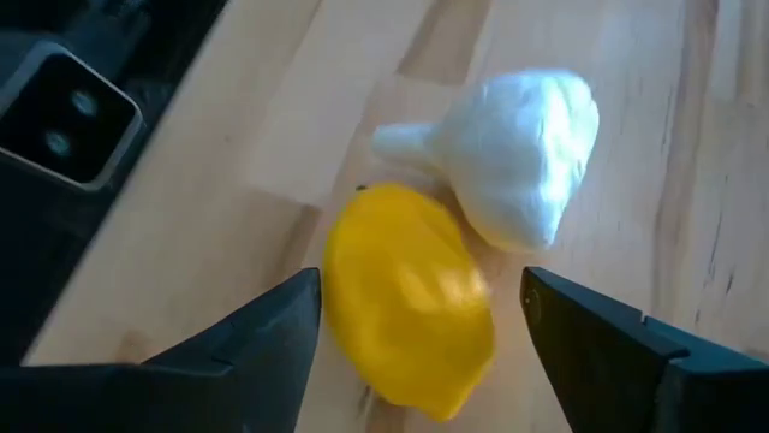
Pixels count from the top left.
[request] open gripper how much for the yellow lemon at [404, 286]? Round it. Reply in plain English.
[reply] Probably around 0.04 m.
